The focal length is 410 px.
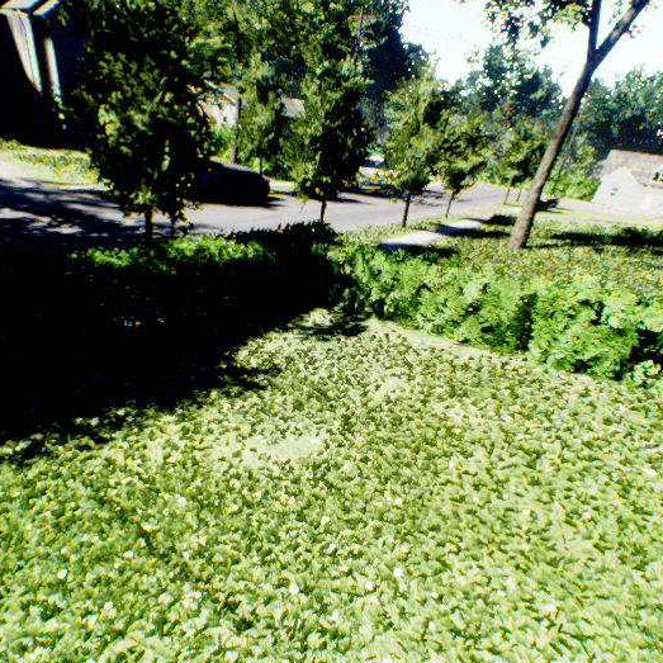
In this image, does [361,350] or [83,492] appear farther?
[361,350]

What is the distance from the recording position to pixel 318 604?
324 cm

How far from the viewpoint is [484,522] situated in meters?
4.09

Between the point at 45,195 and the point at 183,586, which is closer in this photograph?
the point at 183,586

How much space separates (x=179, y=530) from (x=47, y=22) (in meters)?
33.3

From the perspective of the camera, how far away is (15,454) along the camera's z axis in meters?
4.84

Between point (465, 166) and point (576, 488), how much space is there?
2519cm

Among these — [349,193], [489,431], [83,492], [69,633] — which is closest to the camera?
[69,633]

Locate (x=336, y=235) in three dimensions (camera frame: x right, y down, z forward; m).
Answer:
(0.14, -2.70, 11.72)

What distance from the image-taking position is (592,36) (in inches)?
644

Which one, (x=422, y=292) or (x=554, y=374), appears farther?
(x=422, y=292)

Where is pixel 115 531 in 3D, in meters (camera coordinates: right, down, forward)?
(-2.11, 1.96, 3.83)

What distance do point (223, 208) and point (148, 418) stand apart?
17666 millimetres

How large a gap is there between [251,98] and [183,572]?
27838mm

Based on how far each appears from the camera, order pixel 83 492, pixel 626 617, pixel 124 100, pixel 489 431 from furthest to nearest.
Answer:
1. pixel 124 100
2. pixel 489 431
3. pixel 83 492
4. pixel 626 617

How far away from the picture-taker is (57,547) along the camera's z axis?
3598 mm

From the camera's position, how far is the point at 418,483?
4.58 meters

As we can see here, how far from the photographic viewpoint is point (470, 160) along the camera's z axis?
1015 inches

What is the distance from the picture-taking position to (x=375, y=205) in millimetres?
29701

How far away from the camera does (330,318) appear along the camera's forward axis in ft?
31.4

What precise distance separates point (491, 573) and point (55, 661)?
3.52 metres

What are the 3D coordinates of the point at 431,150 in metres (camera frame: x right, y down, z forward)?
(4.80, -8.61, 20.08)

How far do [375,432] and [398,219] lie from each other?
874 inches
